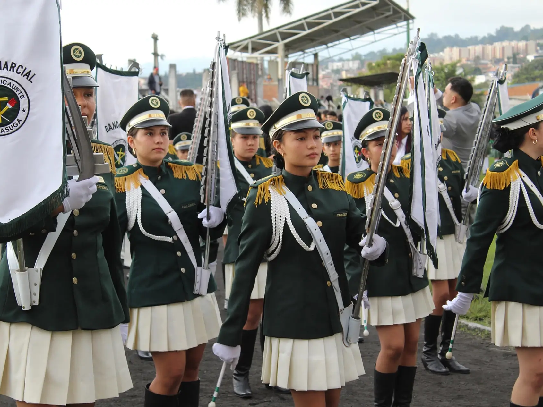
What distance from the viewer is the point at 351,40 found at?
124 feet

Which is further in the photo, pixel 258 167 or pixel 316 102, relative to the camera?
pixel 258 167

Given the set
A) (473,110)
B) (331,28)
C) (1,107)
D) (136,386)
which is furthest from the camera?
(331,28)

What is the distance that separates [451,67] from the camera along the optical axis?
4628 centimetres

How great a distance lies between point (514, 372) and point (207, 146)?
3510 millimetres

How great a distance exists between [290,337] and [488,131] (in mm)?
3668

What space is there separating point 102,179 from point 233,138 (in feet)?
12.2

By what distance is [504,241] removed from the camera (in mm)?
4840

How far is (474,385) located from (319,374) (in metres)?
2.94

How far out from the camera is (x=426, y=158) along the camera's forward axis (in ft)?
15.6

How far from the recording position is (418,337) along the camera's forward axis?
5378 mm

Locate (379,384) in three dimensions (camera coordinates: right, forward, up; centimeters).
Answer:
(75, 528, -126)

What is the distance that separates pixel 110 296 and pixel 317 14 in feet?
108

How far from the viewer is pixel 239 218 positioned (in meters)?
6.78

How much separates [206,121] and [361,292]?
179 cm

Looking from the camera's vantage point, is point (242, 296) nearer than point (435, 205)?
Yes

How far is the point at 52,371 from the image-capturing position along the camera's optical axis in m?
3.50

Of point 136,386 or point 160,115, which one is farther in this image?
point 136,386

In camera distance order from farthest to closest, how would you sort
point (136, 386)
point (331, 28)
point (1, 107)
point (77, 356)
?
point (331, 28) → point (136, 386) → point (77, 356) → point (1, 107)

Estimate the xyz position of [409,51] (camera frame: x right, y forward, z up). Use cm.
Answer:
(76, 416, 83)

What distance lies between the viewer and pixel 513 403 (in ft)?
15.5

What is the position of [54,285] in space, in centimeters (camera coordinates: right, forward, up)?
(-102, 355, -38)

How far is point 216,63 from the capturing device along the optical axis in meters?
5.30
